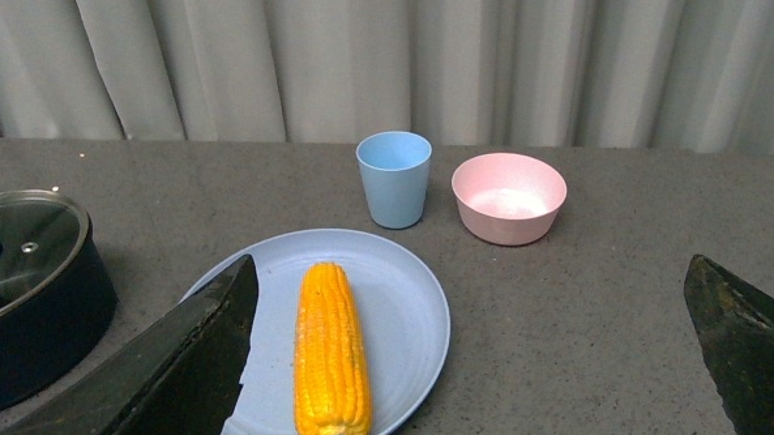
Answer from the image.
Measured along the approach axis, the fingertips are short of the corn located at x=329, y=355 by 16cm.
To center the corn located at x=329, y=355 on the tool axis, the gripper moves 7cm to the left and 23cm down.
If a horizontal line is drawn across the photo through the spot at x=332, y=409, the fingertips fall above it.
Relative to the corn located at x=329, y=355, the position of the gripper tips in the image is higher.
